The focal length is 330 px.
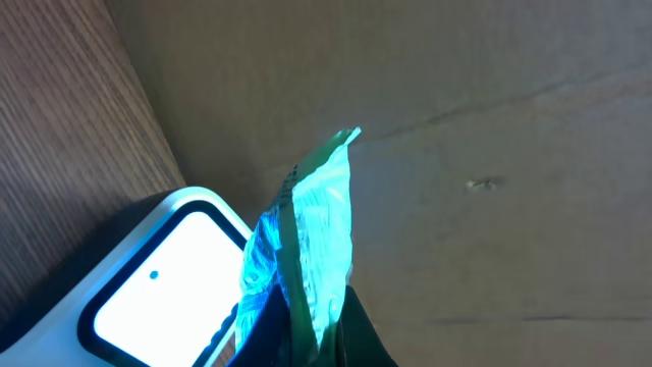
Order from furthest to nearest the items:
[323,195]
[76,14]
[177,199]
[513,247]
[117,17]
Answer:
[117,17] → [76,14] → [513,247] → [177,199] → [323,195]

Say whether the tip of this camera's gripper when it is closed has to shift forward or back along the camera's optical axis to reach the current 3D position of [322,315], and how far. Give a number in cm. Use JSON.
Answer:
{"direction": "back", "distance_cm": 1.9}

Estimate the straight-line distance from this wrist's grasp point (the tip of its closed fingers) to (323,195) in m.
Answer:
0.032

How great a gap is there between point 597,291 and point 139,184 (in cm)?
30.2

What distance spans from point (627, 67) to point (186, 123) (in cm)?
28.0

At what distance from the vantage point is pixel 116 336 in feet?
0.483

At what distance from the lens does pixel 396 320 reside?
9.75 inches

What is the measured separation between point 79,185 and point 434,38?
0.232 m

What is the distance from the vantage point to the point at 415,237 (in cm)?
22.1

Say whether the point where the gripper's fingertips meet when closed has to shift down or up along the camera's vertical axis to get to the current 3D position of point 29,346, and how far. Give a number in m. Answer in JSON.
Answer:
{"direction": "down", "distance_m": 0.029}

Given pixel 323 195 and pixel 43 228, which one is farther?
pixel 43 228

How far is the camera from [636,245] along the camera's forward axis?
0.559ft

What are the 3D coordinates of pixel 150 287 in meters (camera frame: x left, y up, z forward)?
(0.083, -0.051, 0.158)

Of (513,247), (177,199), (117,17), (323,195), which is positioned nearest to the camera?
(323,195)

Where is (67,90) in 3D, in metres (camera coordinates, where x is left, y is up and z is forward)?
(0.167, 0.060, 0.214)

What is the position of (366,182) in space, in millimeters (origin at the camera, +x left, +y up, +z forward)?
(-29, -1, 224)

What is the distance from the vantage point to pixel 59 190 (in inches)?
7.78

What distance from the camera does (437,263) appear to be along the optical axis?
220 millimetres

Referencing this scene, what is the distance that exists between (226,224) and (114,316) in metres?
0.066

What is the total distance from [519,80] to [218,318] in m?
0.206

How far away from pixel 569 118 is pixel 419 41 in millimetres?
88

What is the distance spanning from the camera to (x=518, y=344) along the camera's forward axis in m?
0.213

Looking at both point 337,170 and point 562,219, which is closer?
point 337,170

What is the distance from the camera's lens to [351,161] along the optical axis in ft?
0.733

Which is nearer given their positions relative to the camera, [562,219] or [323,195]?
[323,195]

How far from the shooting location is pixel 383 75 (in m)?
0.199

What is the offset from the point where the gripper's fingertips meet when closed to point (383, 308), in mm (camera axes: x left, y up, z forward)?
(-46, -61, 155)
